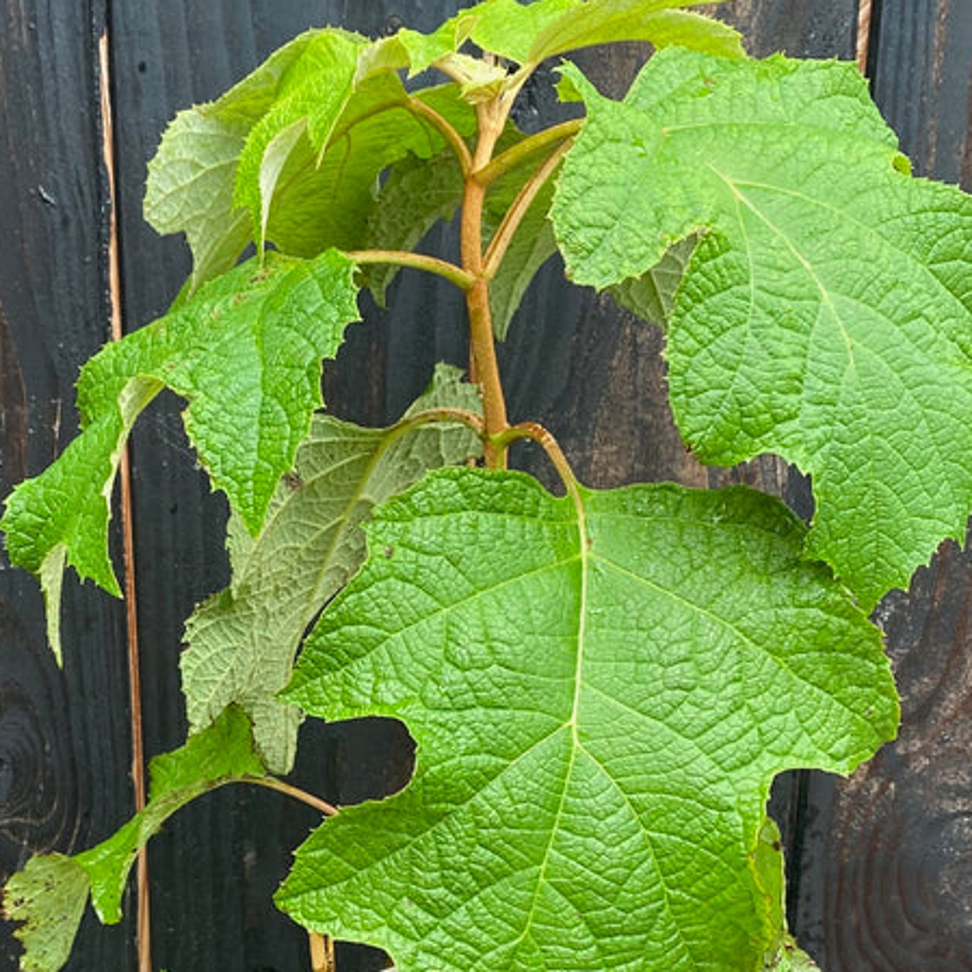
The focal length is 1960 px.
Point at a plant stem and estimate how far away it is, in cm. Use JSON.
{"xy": [483, 286], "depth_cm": 66.2}
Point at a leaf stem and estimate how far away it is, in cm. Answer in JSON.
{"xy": [520, 208], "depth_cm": 66.2}
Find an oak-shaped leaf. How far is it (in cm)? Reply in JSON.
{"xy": [576, 756], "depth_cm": 58.5}
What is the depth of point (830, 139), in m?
0.596
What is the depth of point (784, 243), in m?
0.580
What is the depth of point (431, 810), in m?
0.589
